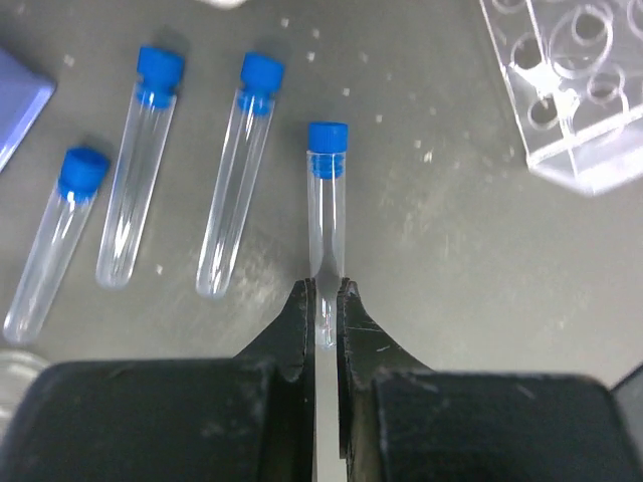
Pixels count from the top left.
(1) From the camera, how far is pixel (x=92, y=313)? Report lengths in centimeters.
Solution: roughly 16.4 centimeters
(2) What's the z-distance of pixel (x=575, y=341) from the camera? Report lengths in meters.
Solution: roughly 0.166 meters
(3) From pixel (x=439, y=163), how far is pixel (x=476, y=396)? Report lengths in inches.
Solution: roughly 4.6 inches
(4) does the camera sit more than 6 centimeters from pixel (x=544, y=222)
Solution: yes
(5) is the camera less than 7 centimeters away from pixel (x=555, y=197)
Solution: no
